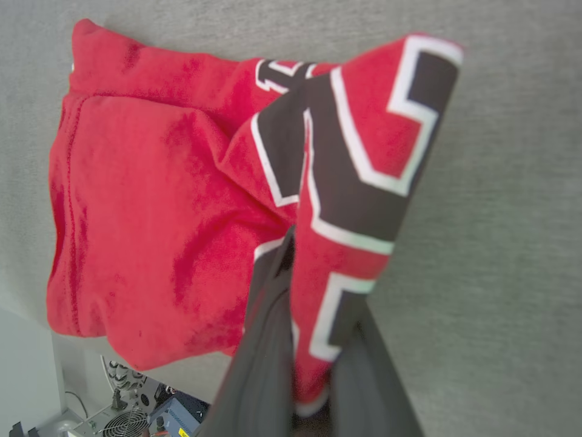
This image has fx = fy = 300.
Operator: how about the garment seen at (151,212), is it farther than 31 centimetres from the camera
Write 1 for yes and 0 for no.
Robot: 0
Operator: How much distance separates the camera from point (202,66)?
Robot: I'd estimate 13.5 centimetres.
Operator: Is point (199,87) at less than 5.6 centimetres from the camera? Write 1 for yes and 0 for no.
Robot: 0
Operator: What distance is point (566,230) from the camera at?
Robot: Close to 9.5 centimetres.
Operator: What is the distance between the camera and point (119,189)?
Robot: Approximately 14.3 centimetres.
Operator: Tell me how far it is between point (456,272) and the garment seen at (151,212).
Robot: Somewhere around 13.0 centimetres.
